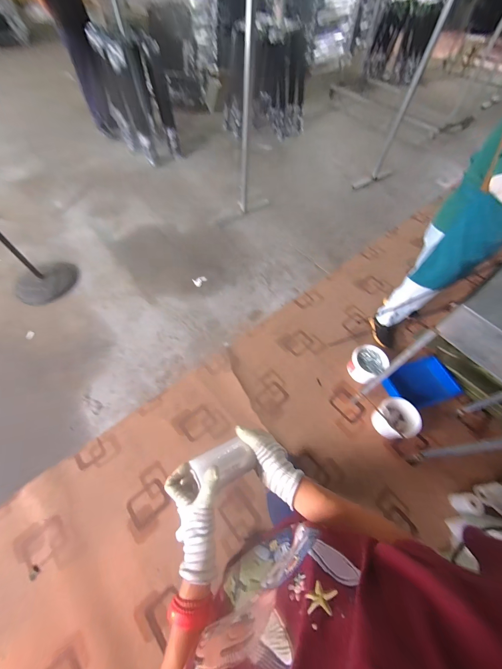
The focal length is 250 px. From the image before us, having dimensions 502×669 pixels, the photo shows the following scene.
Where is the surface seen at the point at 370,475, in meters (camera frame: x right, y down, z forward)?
(0.580, 0.687, 1.230)

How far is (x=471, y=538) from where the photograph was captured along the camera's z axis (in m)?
0.293

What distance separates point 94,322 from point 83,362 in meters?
0.263

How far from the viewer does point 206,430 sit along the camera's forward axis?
1376 mm

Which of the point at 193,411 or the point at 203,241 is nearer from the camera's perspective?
the point at 193,411

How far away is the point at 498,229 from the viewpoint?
920 mm

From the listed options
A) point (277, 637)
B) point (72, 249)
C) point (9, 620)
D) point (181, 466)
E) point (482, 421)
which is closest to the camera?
point (277, 637)

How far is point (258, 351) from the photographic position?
1.567 m

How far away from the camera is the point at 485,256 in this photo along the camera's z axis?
1075 mm

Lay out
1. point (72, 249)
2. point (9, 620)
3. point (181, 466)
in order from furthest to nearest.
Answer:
point (72, 249) → point (9, 620) → point (181, 466)

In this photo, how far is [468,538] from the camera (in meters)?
0.298

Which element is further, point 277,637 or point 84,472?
point 84,472

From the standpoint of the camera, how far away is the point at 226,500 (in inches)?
45.17

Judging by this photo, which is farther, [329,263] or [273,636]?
[329,263]

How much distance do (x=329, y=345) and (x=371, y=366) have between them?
293mm

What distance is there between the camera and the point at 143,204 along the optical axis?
2.137 meters

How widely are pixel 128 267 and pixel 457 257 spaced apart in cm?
197.2

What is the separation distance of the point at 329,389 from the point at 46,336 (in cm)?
177.9

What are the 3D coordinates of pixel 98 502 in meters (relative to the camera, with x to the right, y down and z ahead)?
(-0.700, 0.773, 1.160)

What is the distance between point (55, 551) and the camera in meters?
1.082

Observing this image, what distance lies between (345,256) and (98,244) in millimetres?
1953

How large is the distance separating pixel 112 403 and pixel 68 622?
0.848 m

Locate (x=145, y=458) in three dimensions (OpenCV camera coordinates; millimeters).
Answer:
(-529, 621, 1266)
